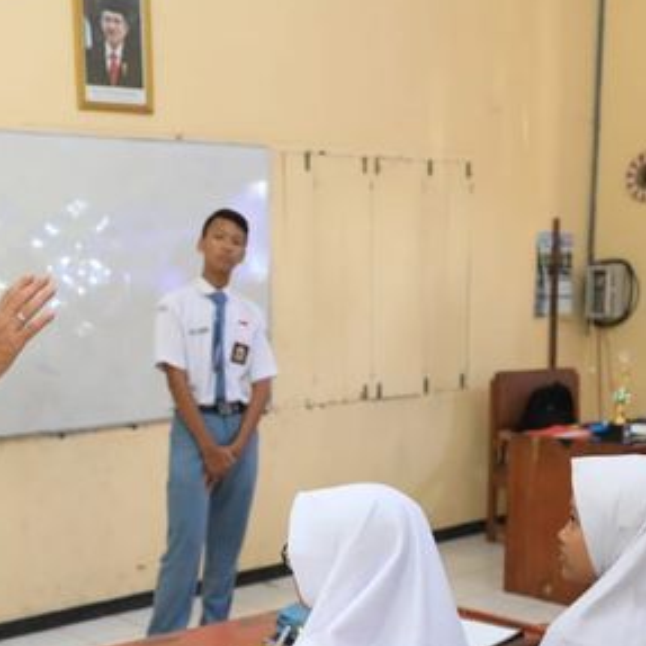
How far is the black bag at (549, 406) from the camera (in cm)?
530.9
